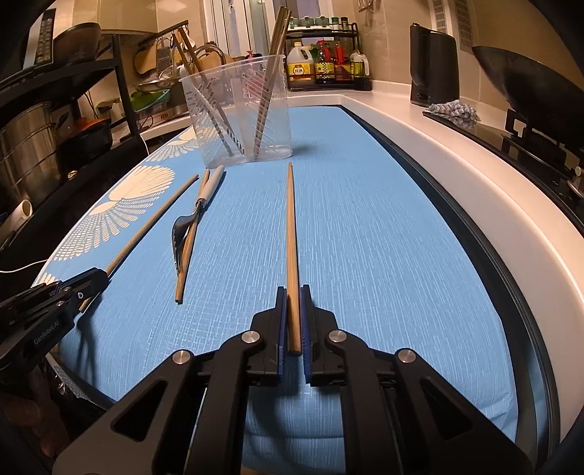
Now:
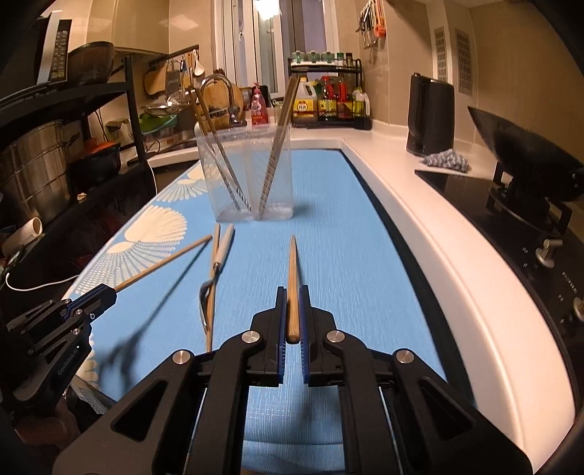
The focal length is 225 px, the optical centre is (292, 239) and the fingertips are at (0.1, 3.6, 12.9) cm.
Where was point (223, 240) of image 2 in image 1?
[211, 178]
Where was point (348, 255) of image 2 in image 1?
[360, 184]
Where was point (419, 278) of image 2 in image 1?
[447, 199]
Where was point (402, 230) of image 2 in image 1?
[420, 159]
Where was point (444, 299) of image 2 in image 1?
[484, 214]
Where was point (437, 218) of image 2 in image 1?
[459, 147]
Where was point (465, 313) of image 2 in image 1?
[522, 226]
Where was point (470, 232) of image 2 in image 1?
[497, 161]
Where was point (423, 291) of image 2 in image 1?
[453, 211]
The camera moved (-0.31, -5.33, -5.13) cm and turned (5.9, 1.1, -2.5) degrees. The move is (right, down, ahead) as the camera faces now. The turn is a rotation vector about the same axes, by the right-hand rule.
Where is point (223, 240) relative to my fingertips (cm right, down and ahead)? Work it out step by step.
In image 1: (211, 178)
Lens distortion: too large to triangulate
Depth by eye ≈ 31.2 cm
Right of the camera ≈ -9.8 cm
Down from the camera ≈ 0.2 cm
From the fingertips = (right, down, depth) - fingertips = (-9.8, 0.2, 31.2) - (0.1, 3.6, 12.9) = (-9.9, -3.4, 18.3) cm
Between the fingers? no
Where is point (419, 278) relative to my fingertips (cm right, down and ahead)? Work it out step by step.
In image 1: (447, 199)
Lens distortion: too large to triangulate
Depth by eye ≈ 23.1 cm
Right of the camera ≈ 15.1 cm
Down from the camera ≈ 4.7 cm
From the fingertips = (right, down, depth) - fingertips = (15.1, 4.7, 23.1) - (0.1, 3.6, 12.9) = (15.0, 1.1, 10.2) cm
Between the fingers? no
